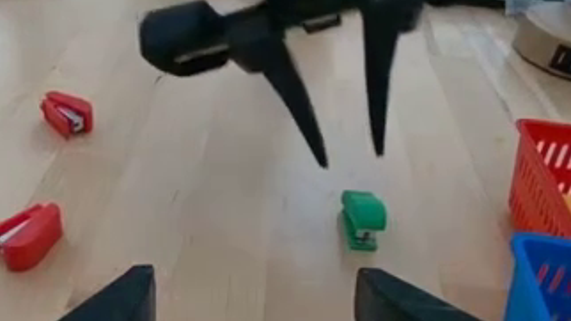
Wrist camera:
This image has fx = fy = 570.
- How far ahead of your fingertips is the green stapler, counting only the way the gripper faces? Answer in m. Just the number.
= 0.204
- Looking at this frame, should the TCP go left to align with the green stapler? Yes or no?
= no
